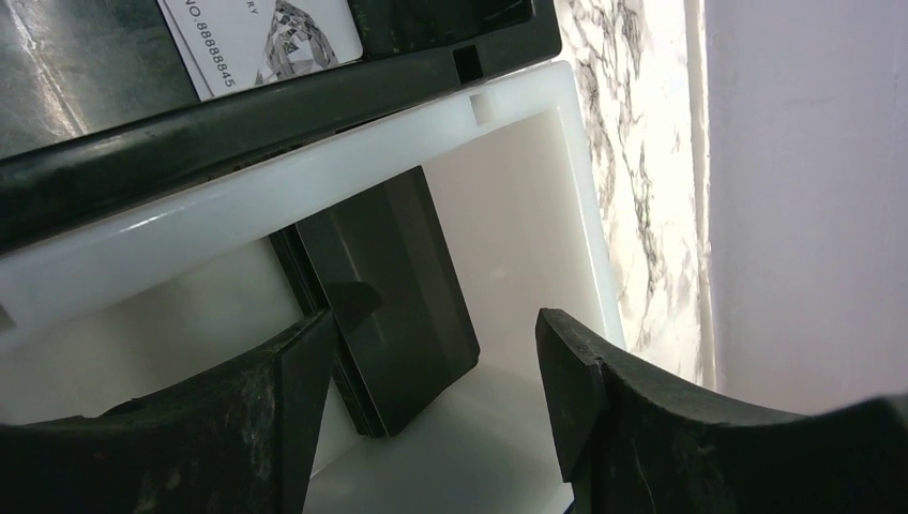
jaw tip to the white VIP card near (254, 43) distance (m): 0.100
